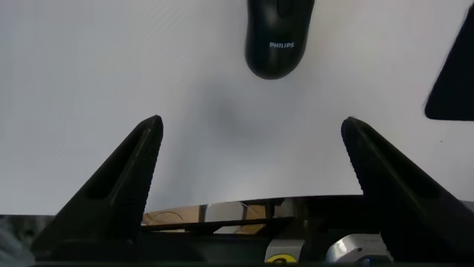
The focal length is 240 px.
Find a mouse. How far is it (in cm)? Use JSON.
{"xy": [278, 17], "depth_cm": 18.9}
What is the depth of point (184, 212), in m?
0.320
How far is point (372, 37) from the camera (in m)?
0.233
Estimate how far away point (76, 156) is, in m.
0.271
